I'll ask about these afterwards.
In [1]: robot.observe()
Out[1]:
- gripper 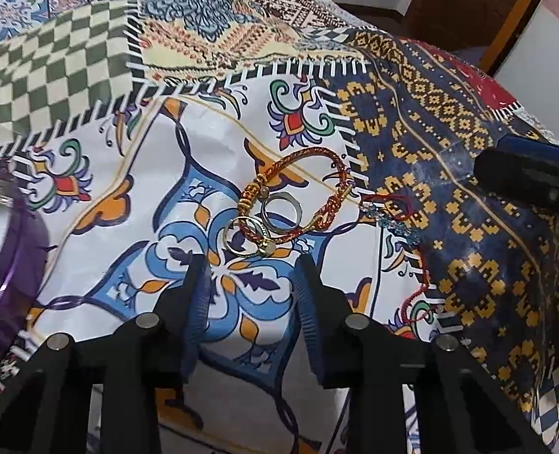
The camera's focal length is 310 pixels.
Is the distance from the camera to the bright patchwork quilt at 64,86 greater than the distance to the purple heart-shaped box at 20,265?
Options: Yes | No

Yes

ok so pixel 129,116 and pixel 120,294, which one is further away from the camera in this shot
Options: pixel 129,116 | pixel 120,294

pixel 129,116

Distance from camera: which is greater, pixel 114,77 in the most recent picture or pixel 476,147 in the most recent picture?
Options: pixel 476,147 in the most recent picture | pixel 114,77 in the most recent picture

pixel 476,147 in the most recent picture

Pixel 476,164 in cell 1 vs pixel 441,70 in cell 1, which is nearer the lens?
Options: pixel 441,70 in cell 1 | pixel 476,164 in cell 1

pixel 476,164 in cell 1

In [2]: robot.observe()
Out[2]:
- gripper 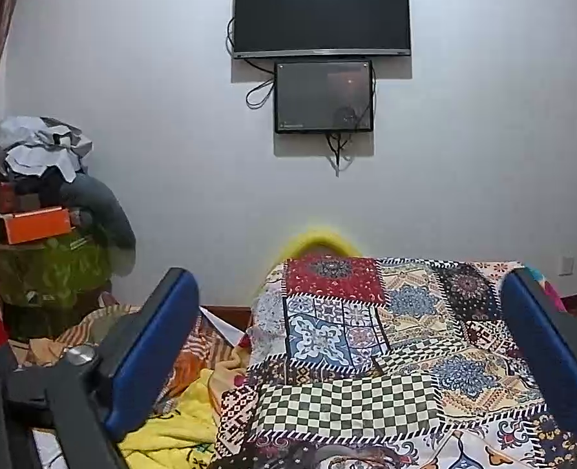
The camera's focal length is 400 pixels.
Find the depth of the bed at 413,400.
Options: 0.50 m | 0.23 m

0.50 m

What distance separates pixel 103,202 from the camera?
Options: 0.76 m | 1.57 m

1.57 m

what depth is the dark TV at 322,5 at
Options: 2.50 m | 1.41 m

1.41 m

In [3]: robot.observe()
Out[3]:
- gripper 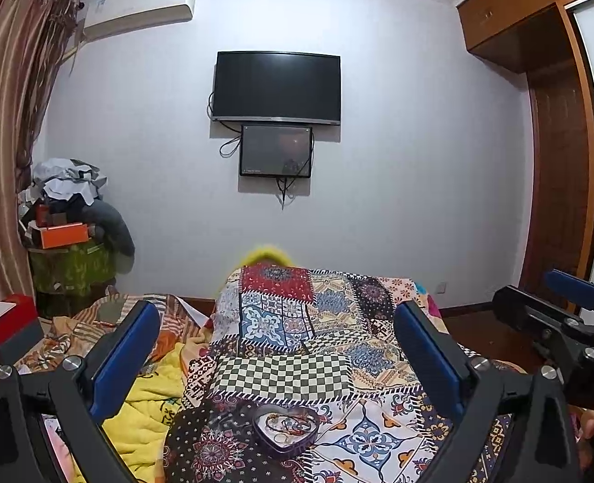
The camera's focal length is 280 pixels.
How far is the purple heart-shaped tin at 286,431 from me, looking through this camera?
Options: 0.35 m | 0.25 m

0.35 m

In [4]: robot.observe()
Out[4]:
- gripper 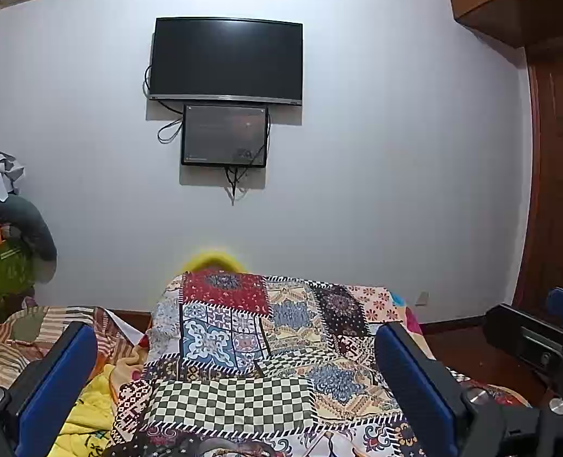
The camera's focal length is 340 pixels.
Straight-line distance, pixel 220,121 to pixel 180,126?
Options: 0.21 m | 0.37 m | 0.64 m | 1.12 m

0.21 m

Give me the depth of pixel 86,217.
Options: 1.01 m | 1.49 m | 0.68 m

1.49 m

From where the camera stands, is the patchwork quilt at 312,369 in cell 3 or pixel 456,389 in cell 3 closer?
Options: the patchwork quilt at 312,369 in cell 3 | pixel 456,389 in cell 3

pixel 456,389 in cell 3

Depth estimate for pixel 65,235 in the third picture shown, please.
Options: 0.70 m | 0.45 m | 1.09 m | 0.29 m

1.09 m

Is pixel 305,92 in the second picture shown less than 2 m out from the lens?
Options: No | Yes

Yes

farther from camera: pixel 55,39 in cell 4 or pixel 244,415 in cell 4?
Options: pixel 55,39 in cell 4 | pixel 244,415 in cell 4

pixel 55,39 in cell 4

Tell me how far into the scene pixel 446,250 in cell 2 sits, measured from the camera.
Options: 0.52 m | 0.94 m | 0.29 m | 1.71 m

1.71 m

